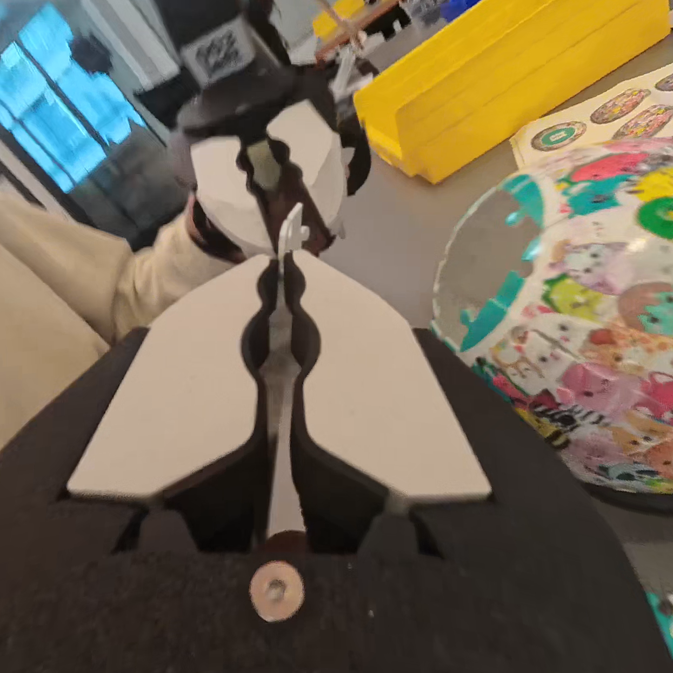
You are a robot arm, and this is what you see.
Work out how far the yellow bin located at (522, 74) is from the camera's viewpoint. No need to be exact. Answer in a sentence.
That's 440 millimetres.

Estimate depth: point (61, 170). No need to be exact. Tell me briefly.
4149 millimetres.

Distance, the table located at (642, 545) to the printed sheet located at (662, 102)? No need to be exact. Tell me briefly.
358 millimetres or so.

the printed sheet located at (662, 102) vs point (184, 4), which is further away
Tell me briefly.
the printed sheet located at (662, 102)

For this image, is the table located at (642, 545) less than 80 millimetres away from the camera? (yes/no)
no

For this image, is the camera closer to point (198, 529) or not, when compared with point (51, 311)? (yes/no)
yes

